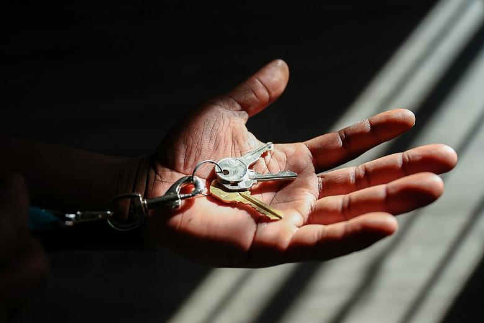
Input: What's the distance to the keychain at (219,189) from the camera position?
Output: 16.5 inches
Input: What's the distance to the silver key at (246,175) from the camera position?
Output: 16.6 inches
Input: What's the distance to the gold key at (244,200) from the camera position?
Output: 16.3 inches
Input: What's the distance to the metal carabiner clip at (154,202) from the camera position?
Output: 15.7 inches
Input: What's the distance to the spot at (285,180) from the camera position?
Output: 16.9 inches
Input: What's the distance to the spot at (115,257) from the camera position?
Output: 19.8 inches
